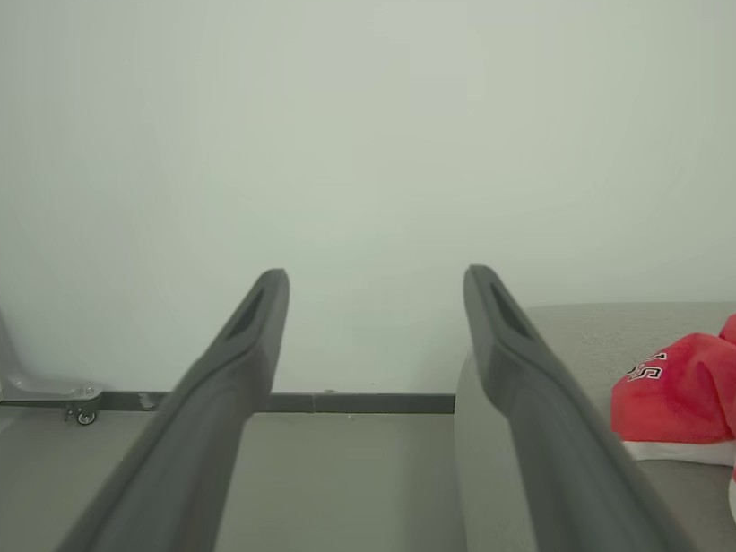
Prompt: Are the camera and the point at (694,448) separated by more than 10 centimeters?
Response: yes

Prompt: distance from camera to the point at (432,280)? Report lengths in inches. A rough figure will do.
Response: It's 32 inches away.

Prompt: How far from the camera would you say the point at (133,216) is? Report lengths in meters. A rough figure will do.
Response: 0.80 meters or so.

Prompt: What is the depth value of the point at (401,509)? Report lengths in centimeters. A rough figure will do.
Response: Approximately 71 centimeters.

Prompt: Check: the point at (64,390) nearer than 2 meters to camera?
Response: yes

